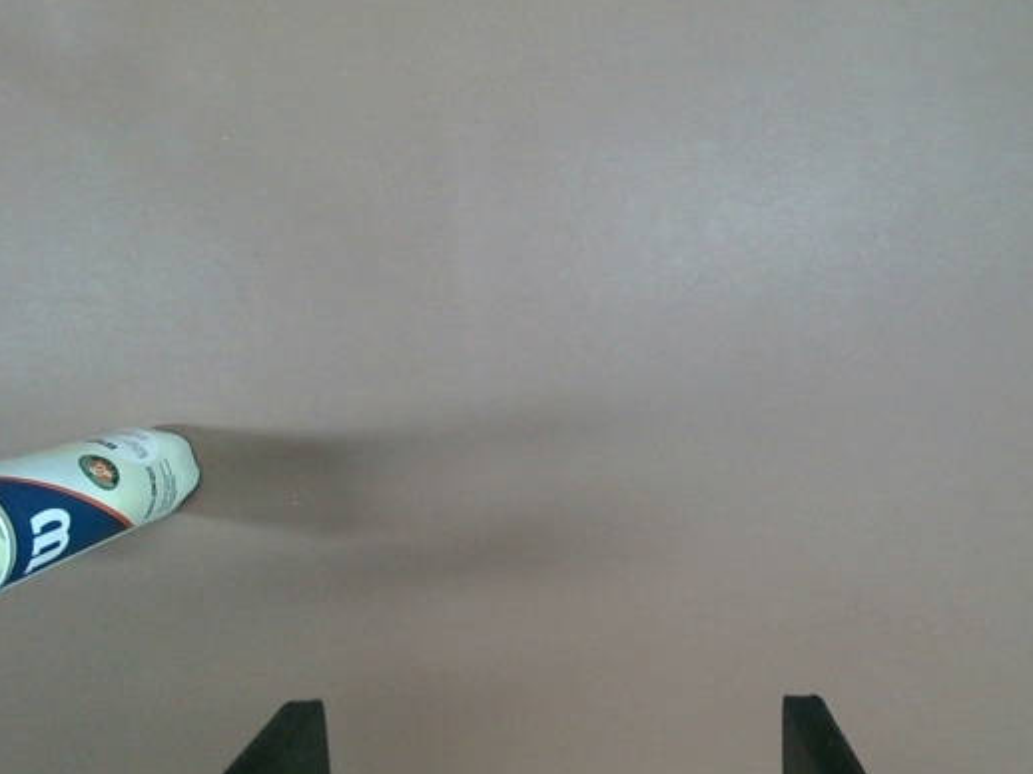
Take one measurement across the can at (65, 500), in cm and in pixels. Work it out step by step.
True size ≈ 6.8 cm
Edges: (43, 452), (88, 548)
Apparent size = sqrt((88 - 43)^2 + (548 - 452)^2) = 106 px
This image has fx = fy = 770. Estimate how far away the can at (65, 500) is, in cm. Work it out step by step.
Depth = focal length * true size / apparent size = 770 * 6.8 / 106 = 49.4 cm
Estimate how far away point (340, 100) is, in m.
0.582
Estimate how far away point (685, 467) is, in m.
0.623
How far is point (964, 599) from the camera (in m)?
0.637
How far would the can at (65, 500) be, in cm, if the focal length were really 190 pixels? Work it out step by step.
Depth = focal length * true size / apparent size = 190 * 6.8 / 106 = 12.2 cm
